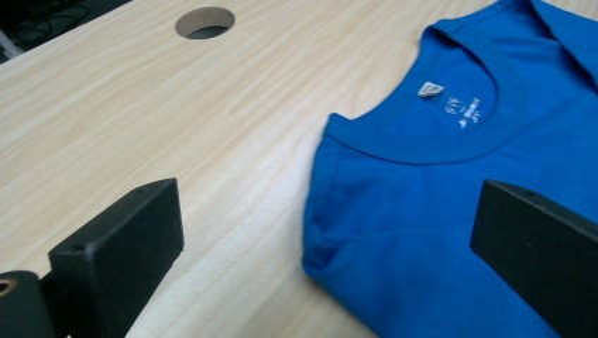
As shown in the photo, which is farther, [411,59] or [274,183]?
[411,59]

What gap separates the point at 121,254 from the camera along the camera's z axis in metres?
0.061

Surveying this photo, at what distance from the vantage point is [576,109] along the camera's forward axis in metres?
0.184

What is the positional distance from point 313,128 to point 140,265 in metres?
0.133

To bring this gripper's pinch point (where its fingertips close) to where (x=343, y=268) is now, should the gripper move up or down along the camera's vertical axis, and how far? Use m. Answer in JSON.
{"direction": "down", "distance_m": 0.036}

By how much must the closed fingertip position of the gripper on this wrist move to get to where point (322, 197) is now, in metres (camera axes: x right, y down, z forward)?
(0.002, 0.007, 0.038)

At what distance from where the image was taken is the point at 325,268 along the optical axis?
0.437 ft

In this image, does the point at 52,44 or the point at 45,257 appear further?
the point at 52,44

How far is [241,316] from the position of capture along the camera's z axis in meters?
0.128

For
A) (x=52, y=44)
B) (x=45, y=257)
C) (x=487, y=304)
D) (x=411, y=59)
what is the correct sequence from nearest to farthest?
1. (x=487, y=304)
2. (x=45, y=257)
3. (x=411, y=59)
4. (x=52, y=44)

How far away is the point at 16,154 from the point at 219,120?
0.398 ft

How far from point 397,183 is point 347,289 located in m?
0.060

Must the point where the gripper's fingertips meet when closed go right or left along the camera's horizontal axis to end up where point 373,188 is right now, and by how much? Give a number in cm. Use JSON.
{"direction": "right", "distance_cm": 2.8}

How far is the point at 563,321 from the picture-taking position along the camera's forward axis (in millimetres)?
64

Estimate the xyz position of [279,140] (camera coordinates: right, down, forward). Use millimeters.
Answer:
(-11, -17, 180)

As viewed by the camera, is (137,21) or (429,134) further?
(137,21)

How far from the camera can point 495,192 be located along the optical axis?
0.260ft

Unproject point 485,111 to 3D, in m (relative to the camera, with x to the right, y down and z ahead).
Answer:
(0.114, -0.035, 0.186)

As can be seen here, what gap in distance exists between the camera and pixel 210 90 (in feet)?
0.679

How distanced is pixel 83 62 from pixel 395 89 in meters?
0.229

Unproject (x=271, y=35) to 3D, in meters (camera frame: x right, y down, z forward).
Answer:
(-0.022, -0.105, 0.240)

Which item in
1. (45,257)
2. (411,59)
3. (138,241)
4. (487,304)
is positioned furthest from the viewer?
(411,59)

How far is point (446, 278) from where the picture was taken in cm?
13.0

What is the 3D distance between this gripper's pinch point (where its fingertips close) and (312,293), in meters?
0.050

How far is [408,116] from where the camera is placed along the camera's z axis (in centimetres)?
18.5

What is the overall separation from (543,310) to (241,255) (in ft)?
0.362

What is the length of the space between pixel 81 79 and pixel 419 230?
0.245 m
